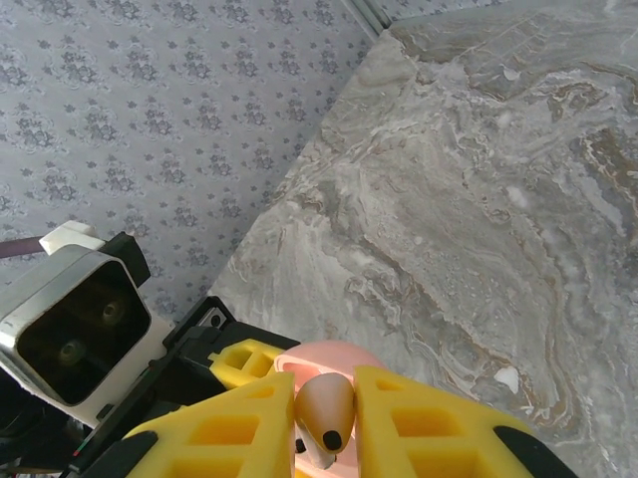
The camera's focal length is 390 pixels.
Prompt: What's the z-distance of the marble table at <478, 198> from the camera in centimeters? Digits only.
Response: 42.5

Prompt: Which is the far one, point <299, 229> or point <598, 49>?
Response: point <299, 229>

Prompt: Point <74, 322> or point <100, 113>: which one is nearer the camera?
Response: point <74, 322>

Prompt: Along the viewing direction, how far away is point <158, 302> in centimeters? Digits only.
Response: 75.3

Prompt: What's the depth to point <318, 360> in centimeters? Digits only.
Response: 12.9

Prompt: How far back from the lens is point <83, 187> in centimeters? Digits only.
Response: 62.2

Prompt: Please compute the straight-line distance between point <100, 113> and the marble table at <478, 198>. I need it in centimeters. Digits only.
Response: 56.7

